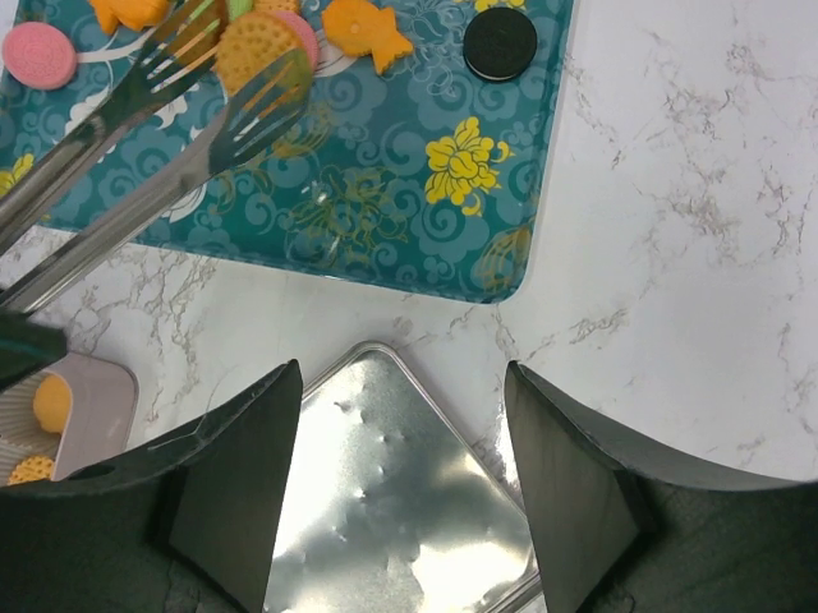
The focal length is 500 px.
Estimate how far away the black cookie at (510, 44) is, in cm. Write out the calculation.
Real size ≈ 4.6 cm
Edge pixels: (463, 44), (537, 44)
Size in pixels = 537 - 463 = 74 px
Depth = focal length × real size / size in pixels = 500 × 4.6 / 74 = 31.1 cm
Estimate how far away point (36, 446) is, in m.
0.315
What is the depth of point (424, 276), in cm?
32.1
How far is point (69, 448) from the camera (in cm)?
28.6
